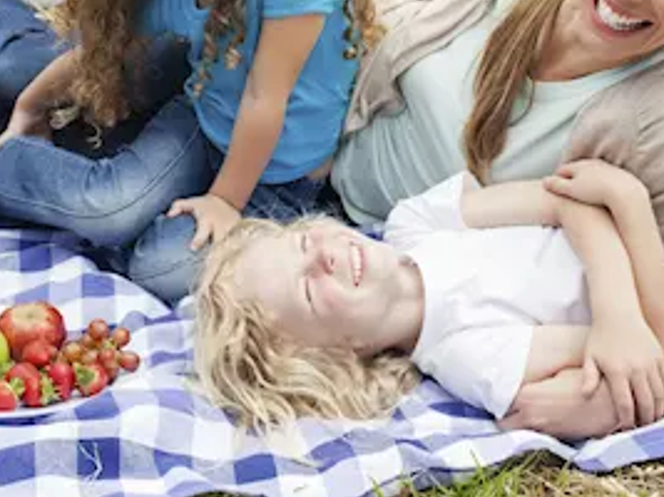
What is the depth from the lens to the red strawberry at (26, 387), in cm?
277.0
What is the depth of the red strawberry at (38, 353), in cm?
284.8
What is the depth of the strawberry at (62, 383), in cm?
279.3
